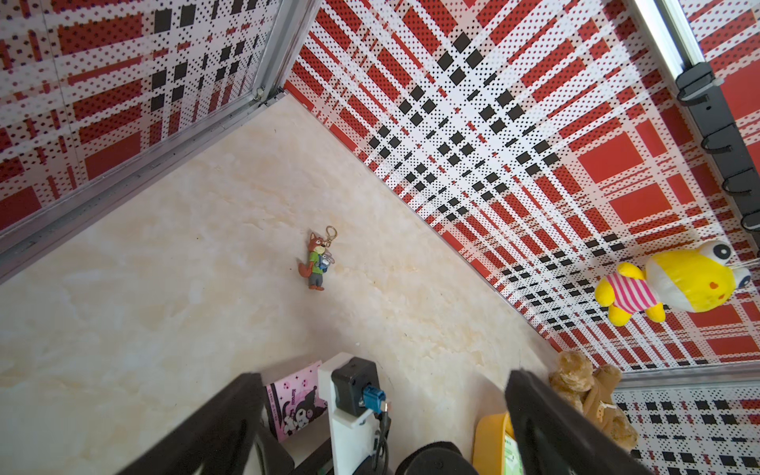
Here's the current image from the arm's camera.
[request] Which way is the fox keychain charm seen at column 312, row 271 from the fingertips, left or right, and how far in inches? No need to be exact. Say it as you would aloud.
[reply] Left four inches
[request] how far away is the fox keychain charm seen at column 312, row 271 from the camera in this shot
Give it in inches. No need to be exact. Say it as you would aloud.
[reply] Fifteen inches
